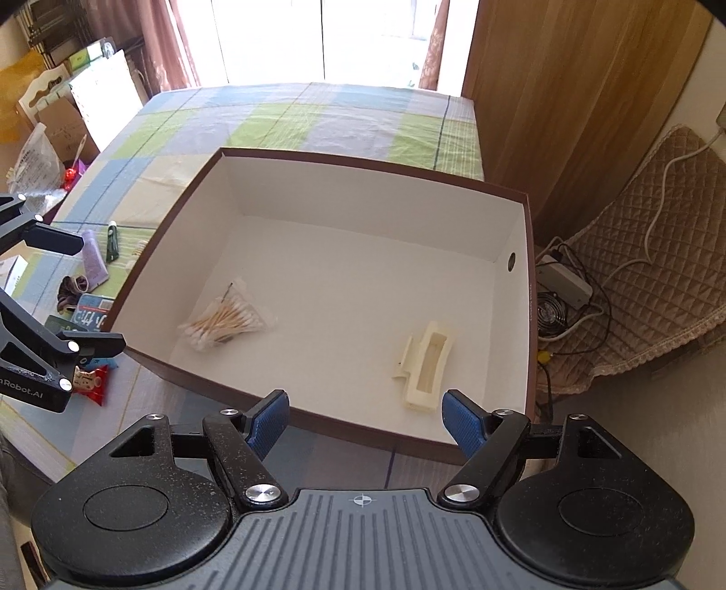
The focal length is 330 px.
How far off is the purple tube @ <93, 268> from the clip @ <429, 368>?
About 48.4 centimetres

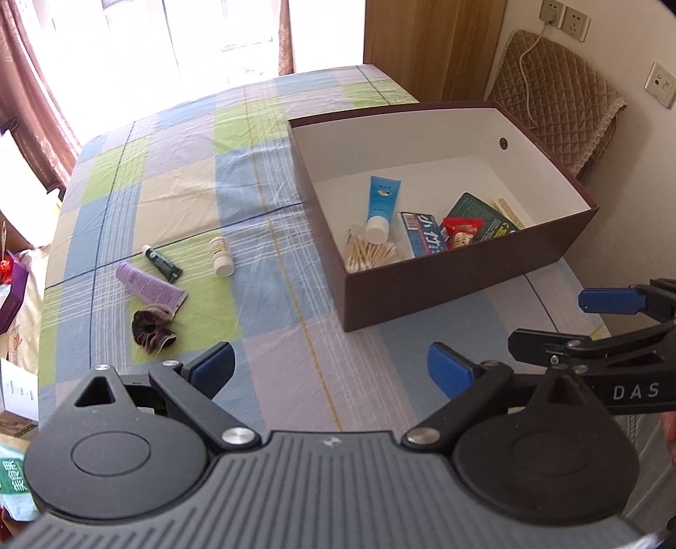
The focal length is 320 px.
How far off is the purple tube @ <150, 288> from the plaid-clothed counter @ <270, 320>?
About 16.4 centimetres

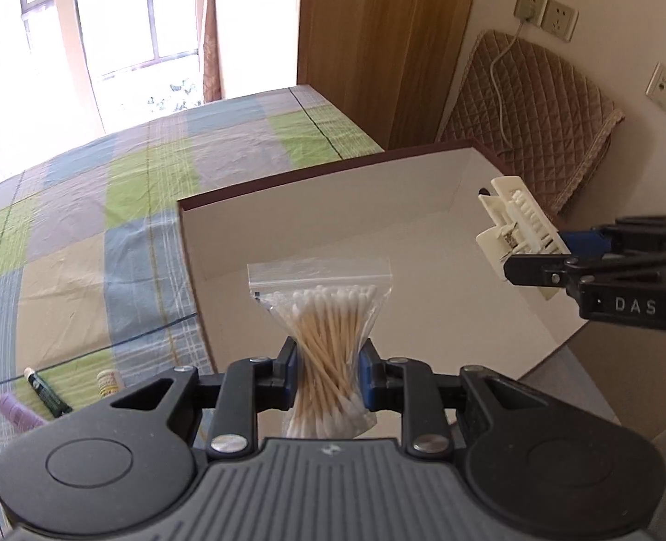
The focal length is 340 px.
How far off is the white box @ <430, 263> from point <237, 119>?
About 43.2 centimetres

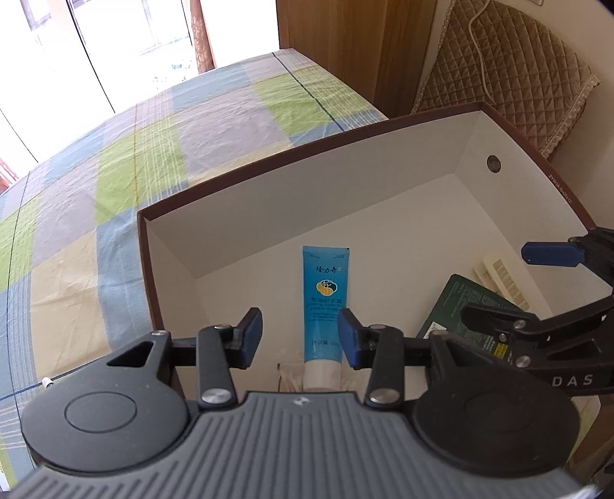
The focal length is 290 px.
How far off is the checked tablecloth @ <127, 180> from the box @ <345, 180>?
About 31.0 centimetres

